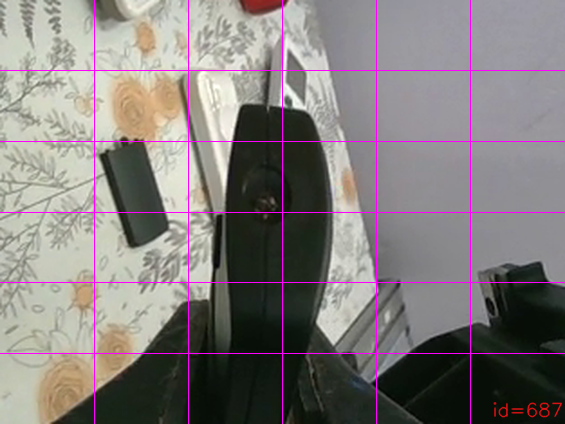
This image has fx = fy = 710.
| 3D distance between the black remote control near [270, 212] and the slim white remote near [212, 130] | 38.8 centimetres |
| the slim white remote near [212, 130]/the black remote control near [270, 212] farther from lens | the slim white remote |
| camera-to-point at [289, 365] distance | 8.9 centimetres |
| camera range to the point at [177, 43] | 47.7 centimetres |
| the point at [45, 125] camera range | 34.7 centimetres |
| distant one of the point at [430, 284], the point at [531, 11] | the point at [430, 284] |
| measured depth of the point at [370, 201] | 82.1 centimetres |
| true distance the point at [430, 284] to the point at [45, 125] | 57.0 centimetres |
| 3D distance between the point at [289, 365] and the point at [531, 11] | 70.6 centimetres |
